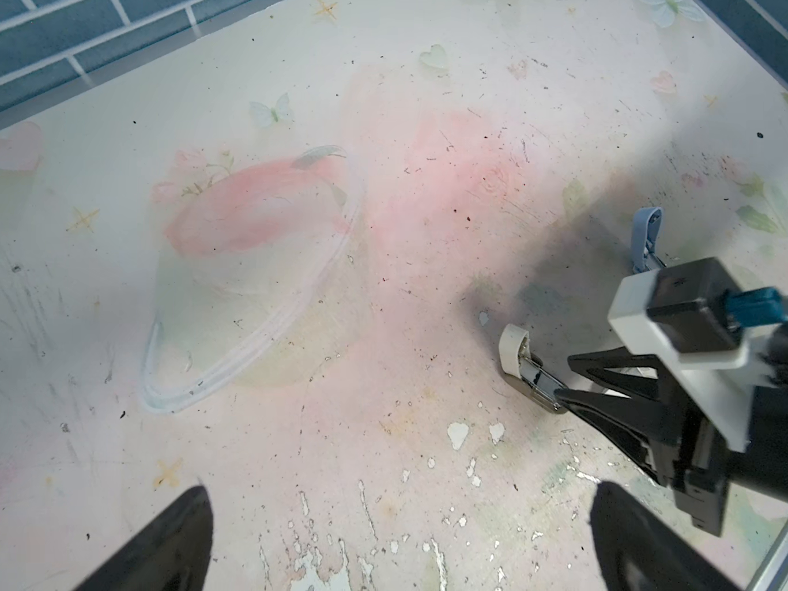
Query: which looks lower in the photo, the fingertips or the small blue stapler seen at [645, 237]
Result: The fingertips are lower in the photo.
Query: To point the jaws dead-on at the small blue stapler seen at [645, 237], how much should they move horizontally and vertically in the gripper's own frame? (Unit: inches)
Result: Go 9.3 inches right and 1.8 inches down.
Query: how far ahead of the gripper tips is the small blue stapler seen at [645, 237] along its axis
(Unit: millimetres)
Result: Still 278 millimetres.
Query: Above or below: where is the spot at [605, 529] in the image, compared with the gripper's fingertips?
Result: In the image, the spot at [605, 529] is below the gripper's fingertips.
